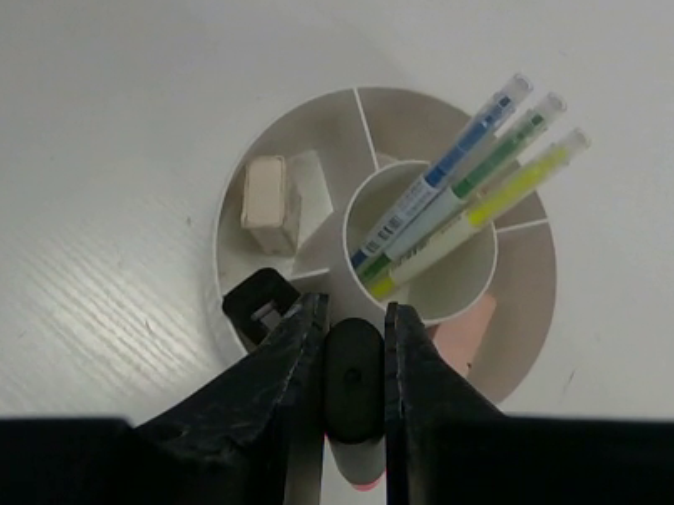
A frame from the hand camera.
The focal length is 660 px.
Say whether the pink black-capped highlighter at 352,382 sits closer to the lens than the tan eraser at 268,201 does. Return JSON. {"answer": true}
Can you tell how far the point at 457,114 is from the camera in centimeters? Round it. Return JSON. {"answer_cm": 29}
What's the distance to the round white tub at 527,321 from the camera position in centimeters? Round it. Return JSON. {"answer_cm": 28}
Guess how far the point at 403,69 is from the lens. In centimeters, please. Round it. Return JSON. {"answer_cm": 40}
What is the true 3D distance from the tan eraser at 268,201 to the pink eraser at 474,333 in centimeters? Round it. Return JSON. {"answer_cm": 11}
